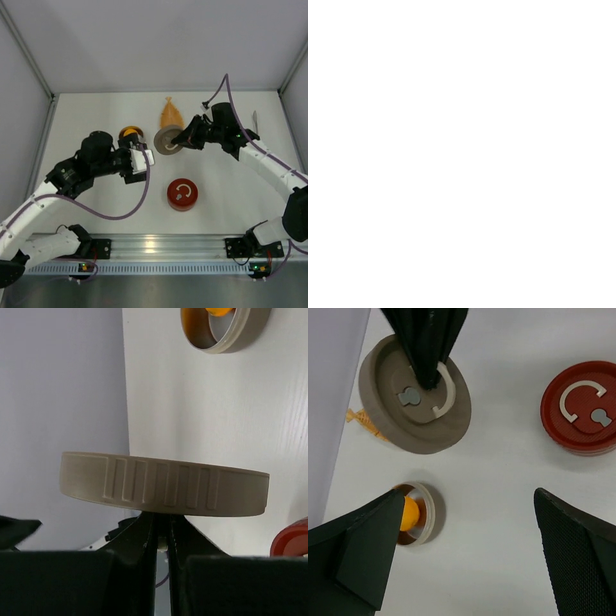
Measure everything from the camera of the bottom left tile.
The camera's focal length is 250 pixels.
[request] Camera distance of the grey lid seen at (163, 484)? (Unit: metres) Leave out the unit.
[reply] 0.09
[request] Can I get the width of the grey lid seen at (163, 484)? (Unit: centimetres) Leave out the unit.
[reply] 2
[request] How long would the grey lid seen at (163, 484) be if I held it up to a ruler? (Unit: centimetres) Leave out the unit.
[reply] 9
